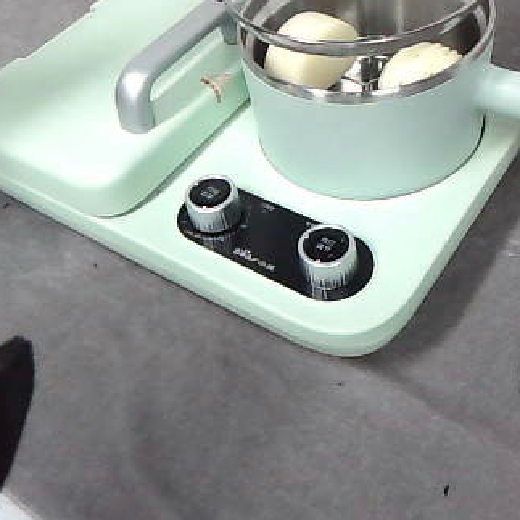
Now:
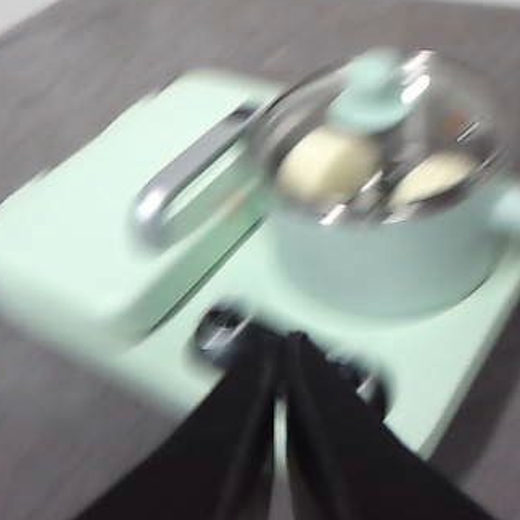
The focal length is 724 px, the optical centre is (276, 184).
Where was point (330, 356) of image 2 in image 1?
[311, 233]
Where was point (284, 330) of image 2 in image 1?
[268, 208]
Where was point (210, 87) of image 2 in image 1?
out of view
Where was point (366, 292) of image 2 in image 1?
[350, 169]
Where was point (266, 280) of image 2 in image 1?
[251, 161]
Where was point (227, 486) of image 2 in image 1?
on the gripper
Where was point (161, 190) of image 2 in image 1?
[145, 70]
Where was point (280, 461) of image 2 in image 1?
[265, 330]
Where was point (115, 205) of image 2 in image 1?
[98, 86]
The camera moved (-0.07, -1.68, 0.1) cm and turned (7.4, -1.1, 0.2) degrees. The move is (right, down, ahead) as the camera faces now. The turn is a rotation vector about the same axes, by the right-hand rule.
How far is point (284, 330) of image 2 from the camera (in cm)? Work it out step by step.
Same point in image 1: (268, 208)
Lens distortion: small
With the camera's turn undone = (268, 208) rotated by (-7.4, 1.1, -0.2) degrees = (282, 303)
Disparity in y = 303 - 330 = -27 px
Pixels from centre = 303 - 184 = 119 px
Depth = (focal length * move down - pixels from centre * move ahead) / disparity = (724 * (-1.68) - 119 * 0.1) / (-27) = (-1216.32 - 11.9) / (-27) = -1228.22 / (-27) = 45.5 cm
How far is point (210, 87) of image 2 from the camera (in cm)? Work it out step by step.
Same point in image 1: out of view, so can't triangulate
Depth by eye ≈ 62.7 cm
